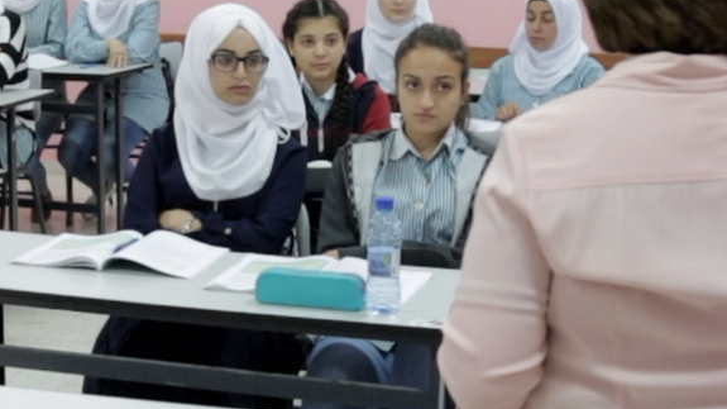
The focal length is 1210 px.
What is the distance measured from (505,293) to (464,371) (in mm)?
98

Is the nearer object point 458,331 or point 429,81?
point 458,331

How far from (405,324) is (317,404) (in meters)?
0.50

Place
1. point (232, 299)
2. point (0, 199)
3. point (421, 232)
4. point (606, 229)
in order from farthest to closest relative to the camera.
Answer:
point (0, 199) → point (421, 232) → point (232, 299) → point (606, 229)

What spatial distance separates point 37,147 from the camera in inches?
214

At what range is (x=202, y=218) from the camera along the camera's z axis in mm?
2996

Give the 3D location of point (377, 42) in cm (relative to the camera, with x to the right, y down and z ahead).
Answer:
(6, -72, 537)

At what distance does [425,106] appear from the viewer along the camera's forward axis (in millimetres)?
2874

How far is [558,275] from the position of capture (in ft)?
3.81

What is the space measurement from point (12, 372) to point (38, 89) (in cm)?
152

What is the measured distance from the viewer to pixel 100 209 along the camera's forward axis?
523 centimetres

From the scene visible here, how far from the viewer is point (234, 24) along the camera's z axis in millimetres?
3053

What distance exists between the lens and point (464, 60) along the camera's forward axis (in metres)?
2.99

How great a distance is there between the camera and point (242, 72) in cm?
307

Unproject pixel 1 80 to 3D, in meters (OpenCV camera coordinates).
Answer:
(-1.44, -0.49, 4.83)

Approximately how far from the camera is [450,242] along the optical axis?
9.47 feet

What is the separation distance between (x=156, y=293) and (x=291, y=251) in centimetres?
79

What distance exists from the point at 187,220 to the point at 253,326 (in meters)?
0.70

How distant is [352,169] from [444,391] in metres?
0.72

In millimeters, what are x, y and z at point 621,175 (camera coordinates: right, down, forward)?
(241, -27, 1125)

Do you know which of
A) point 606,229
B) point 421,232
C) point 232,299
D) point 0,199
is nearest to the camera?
point 606,229

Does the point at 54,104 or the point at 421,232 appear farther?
the point at 54,104

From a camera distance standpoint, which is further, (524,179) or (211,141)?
(211,141)
